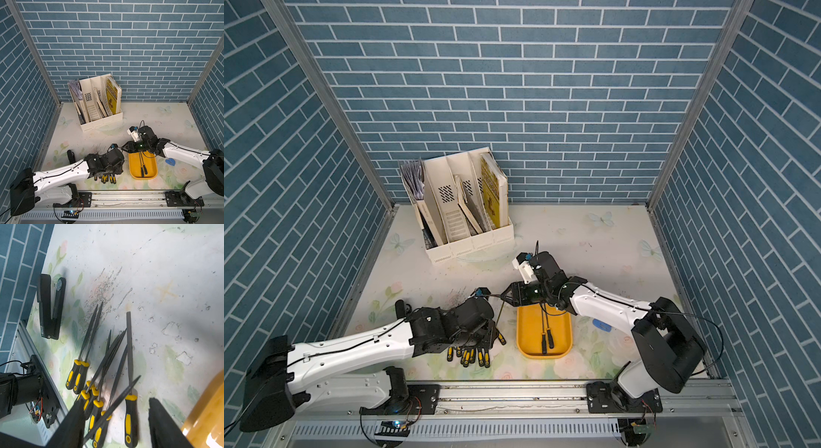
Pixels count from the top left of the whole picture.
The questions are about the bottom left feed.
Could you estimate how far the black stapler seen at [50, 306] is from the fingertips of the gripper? 12.7 inches
